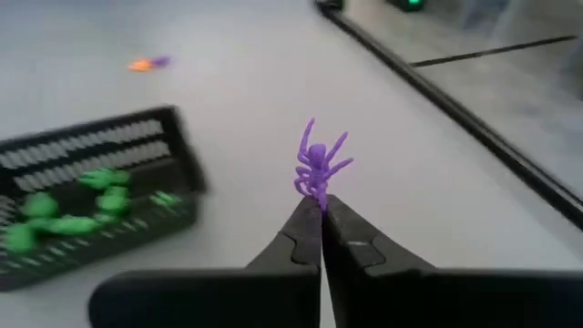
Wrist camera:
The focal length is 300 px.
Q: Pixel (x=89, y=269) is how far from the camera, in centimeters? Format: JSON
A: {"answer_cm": 21.3}
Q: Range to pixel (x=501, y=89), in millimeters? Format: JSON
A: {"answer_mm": 2087}
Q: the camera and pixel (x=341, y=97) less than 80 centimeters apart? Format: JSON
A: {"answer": true}
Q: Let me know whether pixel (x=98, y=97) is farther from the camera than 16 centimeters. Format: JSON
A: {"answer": true}
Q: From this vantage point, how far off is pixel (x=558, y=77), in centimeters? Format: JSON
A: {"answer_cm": 226.6}
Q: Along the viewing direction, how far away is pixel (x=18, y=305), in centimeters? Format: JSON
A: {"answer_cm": 19.4}
